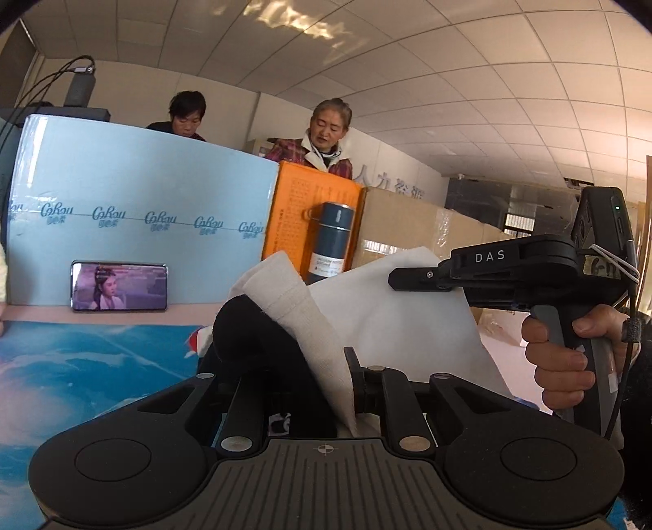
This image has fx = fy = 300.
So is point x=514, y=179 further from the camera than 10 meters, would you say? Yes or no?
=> no
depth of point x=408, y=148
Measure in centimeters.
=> 515.0
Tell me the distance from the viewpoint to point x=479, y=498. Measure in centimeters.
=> 3.9
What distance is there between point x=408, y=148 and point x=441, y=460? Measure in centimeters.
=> 586.3
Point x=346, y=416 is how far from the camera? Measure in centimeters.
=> 9.5
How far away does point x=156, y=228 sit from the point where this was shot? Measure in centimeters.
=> 40.8
